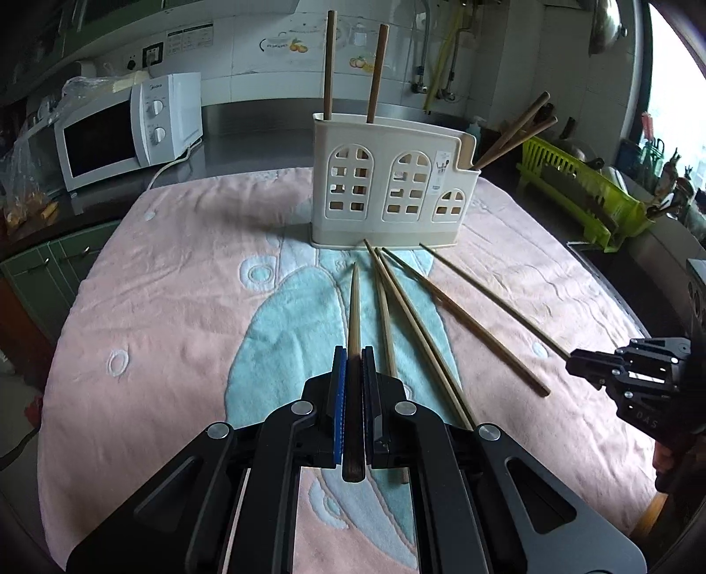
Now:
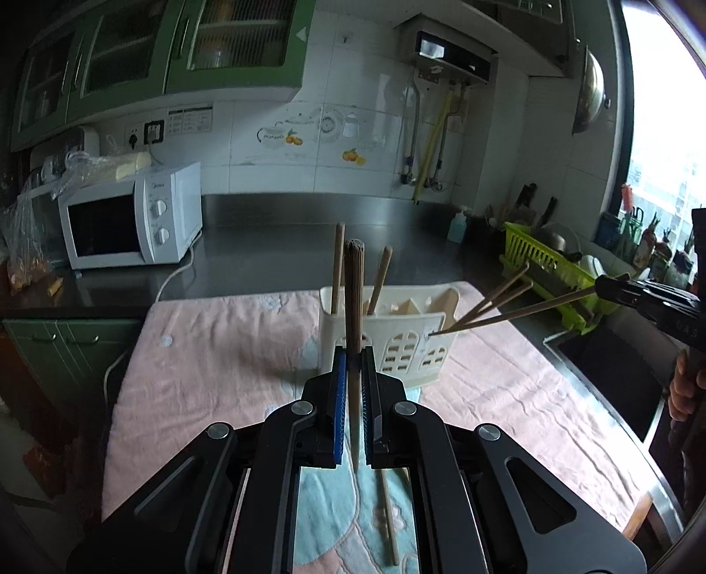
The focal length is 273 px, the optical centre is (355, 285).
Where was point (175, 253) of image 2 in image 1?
[171, 152]
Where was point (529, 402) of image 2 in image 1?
[561, 287]
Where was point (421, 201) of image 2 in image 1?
[433, 111]
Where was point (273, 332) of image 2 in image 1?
[266, 196]
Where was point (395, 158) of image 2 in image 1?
[405, 68]
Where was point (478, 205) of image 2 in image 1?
[492, 118]
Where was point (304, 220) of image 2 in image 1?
[309, 124]
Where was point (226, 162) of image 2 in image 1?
[227, 73]
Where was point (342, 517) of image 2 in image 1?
hidden
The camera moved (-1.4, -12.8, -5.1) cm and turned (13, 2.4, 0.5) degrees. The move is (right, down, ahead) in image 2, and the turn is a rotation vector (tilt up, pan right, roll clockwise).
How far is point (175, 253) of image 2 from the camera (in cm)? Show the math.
In image 1: (171, 152)
Lens distortion: too large to triangulate
Estimated depth ≈ 60.5 cm
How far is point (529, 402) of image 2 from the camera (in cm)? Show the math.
In image 1: (561, 287)
Lens distortion: too large to triangulate
Estimated depth ≈ 36.4 cm
